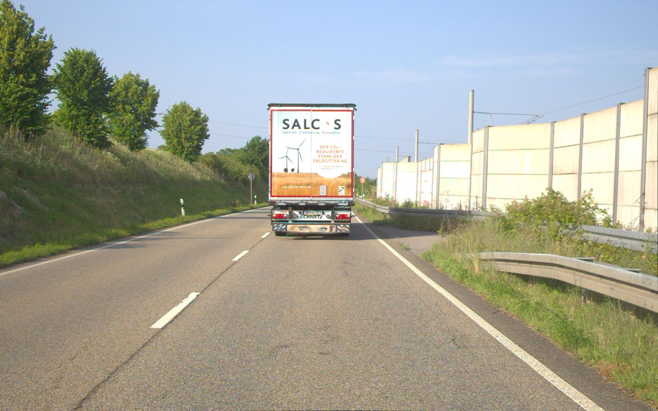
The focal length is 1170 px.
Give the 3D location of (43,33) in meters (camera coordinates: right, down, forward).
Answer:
(-13.01, -7.69, 53.98)

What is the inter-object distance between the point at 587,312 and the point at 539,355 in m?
2.58

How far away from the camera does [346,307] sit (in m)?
15.1

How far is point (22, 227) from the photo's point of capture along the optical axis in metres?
33.1

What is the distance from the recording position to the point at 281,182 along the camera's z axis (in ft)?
111

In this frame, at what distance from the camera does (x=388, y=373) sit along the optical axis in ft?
32.1

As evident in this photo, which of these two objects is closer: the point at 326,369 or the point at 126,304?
the point at 326,369

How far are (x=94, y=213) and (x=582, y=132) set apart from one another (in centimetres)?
1816

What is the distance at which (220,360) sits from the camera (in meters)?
10.4

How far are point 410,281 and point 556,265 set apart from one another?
443 centimetres

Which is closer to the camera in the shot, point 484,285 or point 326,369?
point 326,369

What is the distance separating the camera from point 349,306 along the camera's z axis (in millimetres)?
15318

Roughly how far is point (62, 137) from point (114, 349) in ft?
165

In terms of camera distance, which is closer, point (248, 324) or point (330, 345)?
point (330, 345)

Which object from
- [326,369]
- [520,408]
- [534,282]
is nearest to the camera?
[520,408]

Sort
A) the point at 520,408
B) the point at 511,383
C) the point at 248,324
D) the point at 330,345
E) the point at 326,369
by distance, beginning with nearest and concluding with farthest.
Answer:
the point at 520,408
the point at 511,383
the point at 326,369
the point at 330,345
the point at 248,324

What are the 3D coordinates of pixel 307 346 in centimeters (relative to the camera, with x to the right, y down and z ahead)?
(-19, 139, 1134)

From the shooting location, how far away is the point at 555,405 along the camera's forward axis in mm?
8309

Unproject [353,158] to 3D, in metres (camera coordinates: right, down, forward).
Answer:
(0.79, -1.24, 34.02)

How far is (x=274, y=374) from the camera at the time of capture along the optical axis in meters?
9.72

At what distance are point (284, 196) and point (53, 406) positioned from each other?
2603 centimetres

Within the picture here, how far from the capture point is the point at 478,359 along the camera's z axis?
34.8ft

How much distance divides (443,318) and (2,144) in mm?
32165
